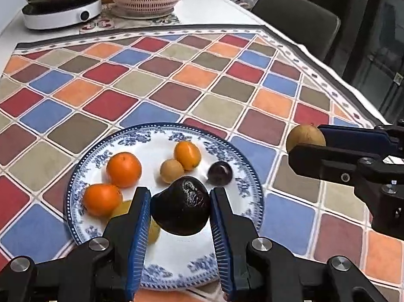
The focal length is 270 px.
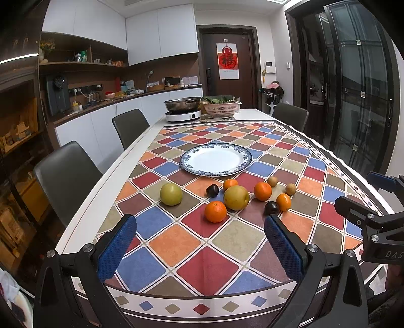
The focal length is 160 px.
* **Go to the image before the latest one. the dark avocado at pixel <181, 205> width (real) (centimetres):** 2.7
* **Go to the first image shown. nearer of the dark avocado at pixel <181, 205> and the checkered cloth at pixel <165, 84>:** dark avocado
